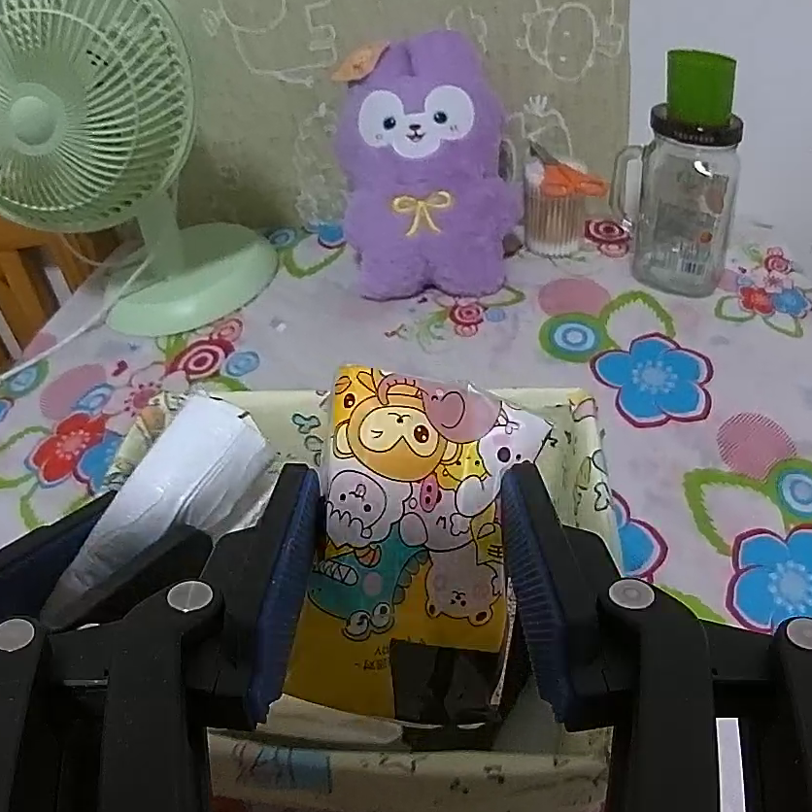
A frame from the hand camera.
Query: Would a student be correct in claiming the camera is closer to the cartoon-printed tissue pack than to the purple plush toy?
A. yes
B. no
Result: A
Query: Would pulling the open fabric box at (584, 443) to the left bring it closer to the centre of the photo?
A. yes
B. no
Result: A
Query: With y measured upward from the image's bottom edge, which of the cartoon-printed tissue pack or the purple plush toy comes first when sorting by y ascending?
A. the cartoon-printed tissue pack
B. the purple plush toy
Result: A
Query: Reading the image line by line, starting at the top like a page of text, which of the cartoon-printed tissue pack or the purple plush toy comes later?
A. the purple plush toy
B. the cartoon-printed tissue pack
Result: B
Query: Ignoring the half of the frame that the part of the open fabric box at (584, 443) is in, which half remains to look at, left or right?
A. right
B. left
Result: B
